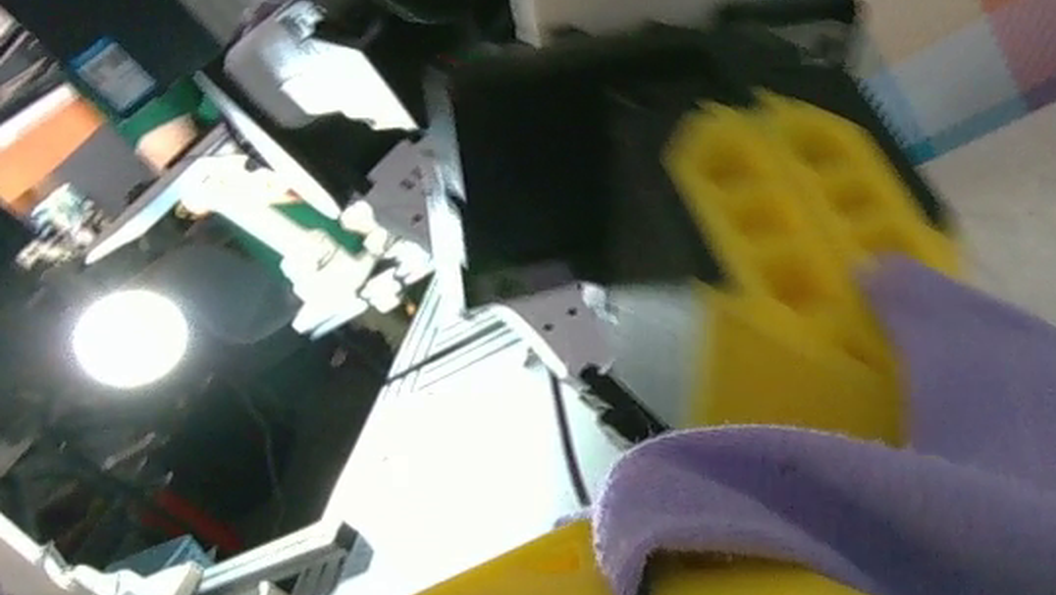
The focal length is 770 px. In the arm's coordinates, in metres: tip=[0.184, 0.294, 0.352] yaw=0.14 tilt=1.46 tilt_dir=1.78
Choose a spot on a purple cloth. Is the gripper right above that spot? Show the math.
Purple cloth: pixel (1031, 540)
Where the gripper would land: below the picture
Gap right in the picture ~ 0.042 m
Gap up in the picture ~ -0.004 m
Picture right, in the arm's axes = (cos(yaw), sin(yaw)) = (cos(0.14), sin(0.14)) = (0.990, 0.140)
Picture up, in the arm's axes = (-sin(yaw), cos(yaw)) = (-0.140, 0.990)
Move = gap right * picture right + gap up * picture up = 0.042 * (0.990, 0.140) + (-0.004) * (-0.140, 0.990) = (0.042, 0.002) m
Target = tip + move = (0.184, 0.294) + (0.042, 0.002) = (0.226, 0.296) m
Distance to move = sqrt(0.042**2 + 0.002**2) = 0.042 m
Lined up (within 0.02 m)? 0.042 >= 0.02, so no
